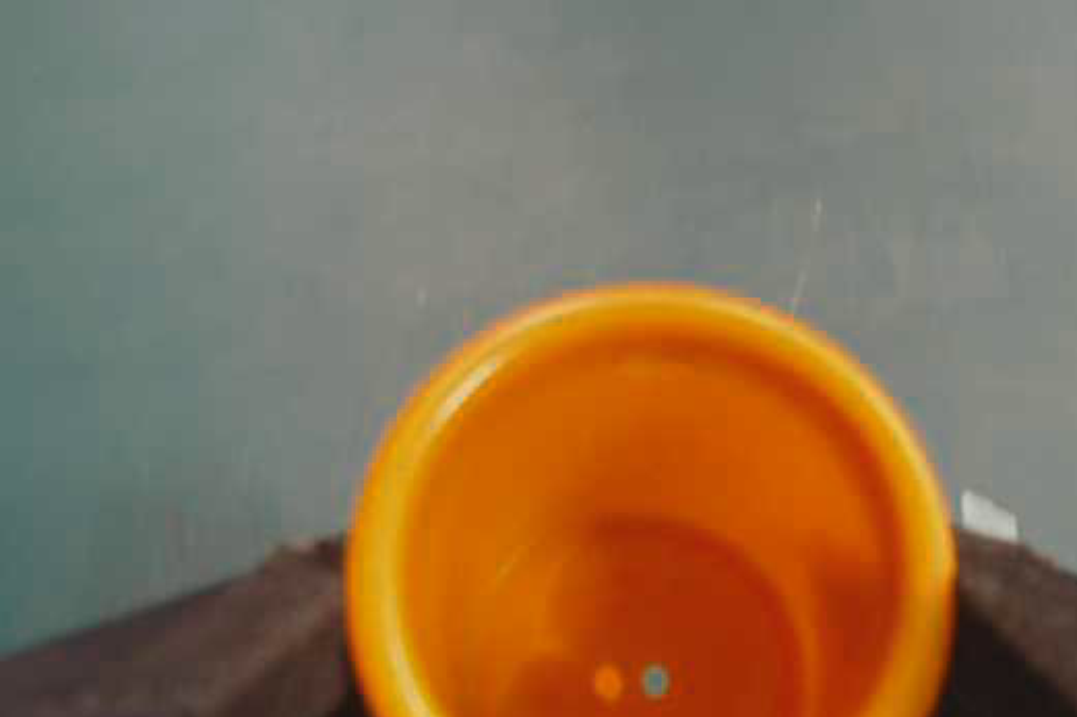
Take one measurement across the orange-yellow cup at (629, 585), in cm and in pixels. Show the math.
Physical span ≈ 5.5 cm
Edges: (348, 585), (951, 585)
Apparent span = 951 - 348 = 603 px
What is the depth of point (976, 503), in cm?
28.0
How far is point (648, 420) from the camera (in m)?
0.143
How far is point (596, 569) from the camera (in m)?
0.157
